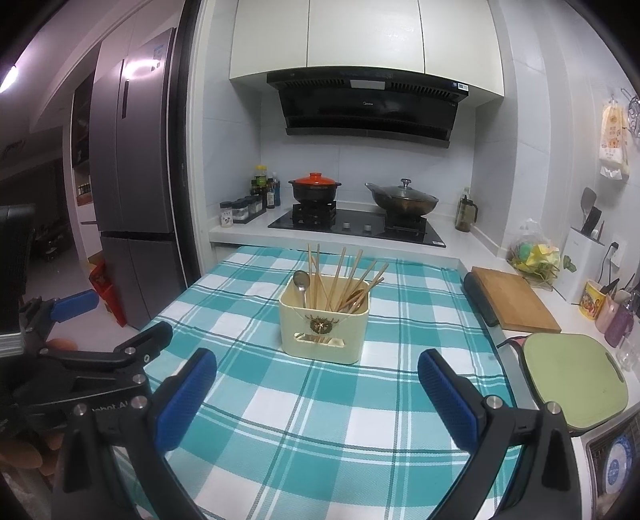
Say the depth of point <519, 222>. Roughly is fine. Spell it out. -> seventy-three centimetres
Distance of point <227, 472> from the lens? Roughly is fine. Spell it out. -> twenty-five centimetres
Tell me how far into the scene point <228, 179> sits, measured from the camera. Roughly is fine. Spell it out. -> one hundred six centimetres
I want the one farther from the camera, point <229, 403> or point <217, 452>. -> point <229, 403>
Which has more distance from the camera: point <299, 450> or point <413, 305>? -> point <413, 305>
